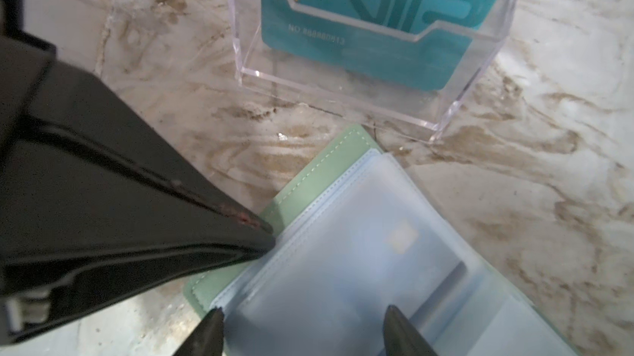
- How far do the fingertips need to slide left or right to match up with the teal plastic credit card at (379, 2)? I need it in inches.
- right: 1.2 in
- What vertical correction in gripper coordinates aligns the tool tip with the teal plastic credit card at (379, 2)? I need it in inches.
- up: 3.9 in
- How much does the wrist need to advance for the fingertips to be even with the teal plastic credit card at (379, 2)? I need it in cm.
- 5.8 cm
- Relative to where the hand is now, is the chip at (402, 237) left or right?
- right
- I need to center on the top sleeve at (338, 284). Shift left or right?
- right
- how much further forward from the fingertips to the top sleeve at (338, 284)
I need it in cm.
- 1.1 cm
